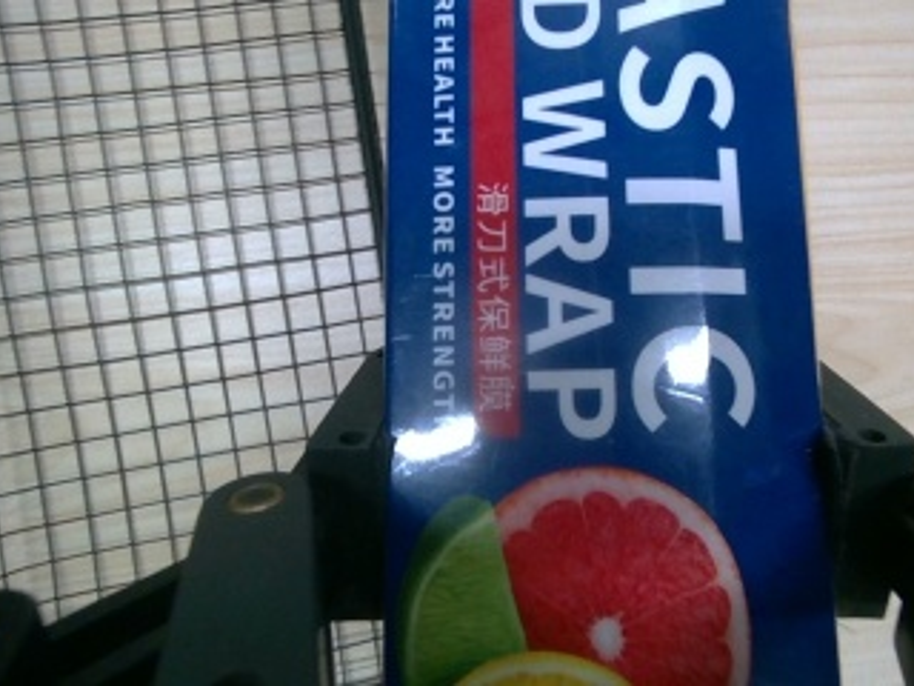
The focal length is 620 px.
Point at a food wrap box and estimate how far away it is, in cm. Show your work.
Location: (606, 558)
Edges: (389, 342), (812, 342)
Span in the image = 812 - 389 = 423 px
Real span ≈ 5.3 cm
Distance from the camera = focal length * real span / span in the image = 620 * 5.3 / 423 = 7.8 cm
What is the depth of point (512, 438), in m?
0.075
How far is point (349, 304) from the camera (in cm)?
22.8
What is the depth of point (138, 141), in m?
0.216
